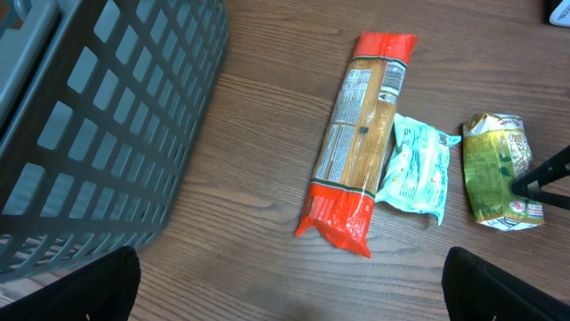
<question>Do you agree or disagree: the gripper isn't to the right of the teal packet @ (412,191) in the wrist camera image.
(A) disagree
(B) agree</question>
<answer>B</answer>
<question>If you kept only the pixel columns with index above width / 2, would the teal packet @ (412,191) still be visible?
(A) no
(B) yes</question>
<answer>B</answer>
